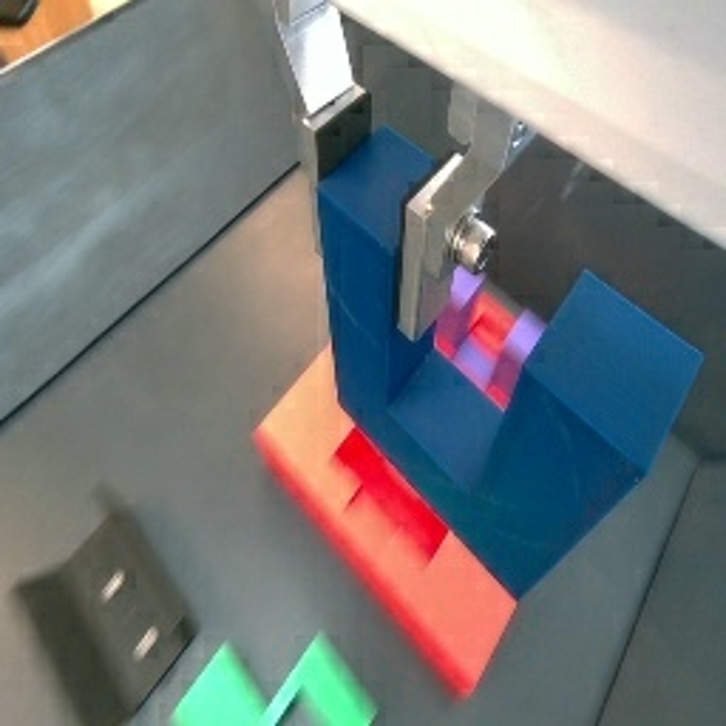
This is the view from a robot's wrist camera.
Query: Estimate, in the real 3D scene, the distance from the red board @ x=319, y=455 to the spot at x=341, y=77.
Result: 28.2cm
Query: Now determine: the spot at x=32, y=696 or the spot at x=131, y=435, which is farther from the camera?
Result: the spot at x=131, y=435
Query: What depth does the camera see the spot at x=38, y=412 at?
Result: 45.1cm
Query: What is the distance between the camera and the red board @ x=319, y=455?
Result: 37.9cm
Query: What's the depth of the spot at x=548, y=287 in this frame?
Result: 48.9cm
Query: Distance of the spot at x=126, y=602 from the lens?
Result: 37.1cm
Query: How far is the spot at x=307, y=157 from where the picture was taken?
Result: 12.8cm
